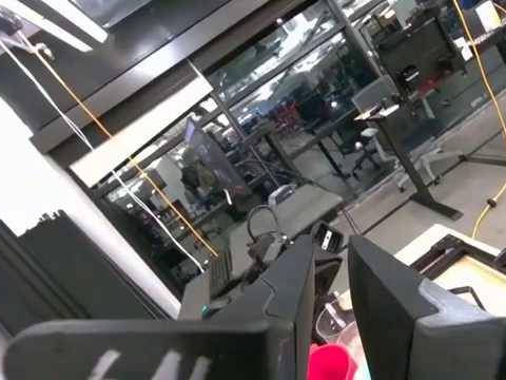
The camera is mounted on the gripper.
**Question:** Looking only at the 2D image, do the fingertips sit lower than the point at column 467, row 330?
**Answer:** no

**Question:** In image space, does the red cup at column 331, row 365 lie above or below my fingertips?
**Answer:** below

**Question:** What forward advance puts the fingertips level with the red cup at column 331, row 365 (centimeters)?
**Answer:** about 21.1 centimeters

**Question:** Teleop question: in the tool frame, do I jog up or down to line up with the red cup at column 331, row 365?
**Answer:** down

